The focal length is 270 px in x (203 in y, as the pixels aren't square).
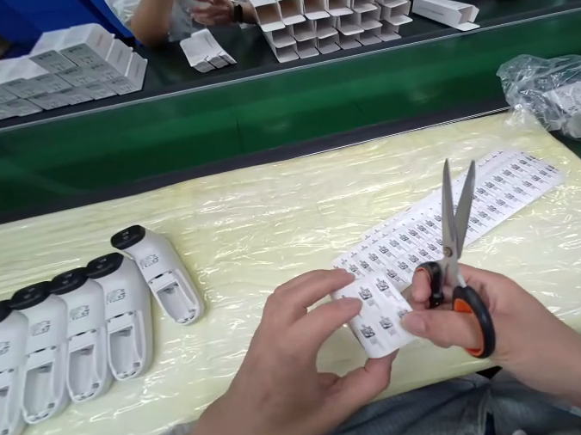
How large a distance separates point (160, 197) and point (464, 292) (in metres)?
0.388

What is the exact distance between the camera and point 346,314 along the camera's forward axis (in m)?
0.142

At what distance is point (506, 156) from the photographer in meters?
0.278

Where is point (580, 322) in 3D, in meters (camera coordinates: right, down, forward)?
(0.263, 0.130, 0.196)

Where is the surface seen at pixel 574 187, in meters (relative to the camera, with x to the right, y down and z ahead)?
(0.336, -0.046, 0.244)

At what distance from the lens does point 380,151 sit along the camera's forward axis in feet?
1.146

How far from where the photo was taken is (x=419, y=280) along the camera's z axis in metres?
0.181

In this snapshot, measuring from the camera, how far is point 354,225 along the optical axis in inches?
12.21

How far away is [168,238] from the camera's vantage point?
0.379m

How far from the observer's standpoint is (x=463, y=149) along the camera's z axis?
1.009ft

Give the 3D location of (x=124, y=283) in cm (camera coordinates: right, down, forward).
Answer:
(-16.2, 8.7, 33.7)

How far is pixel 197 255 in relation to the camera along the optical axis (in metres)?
0.354

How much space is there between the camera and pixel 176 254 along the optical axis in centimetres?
35.8

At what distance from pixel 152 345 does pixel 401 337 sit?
24.7cm
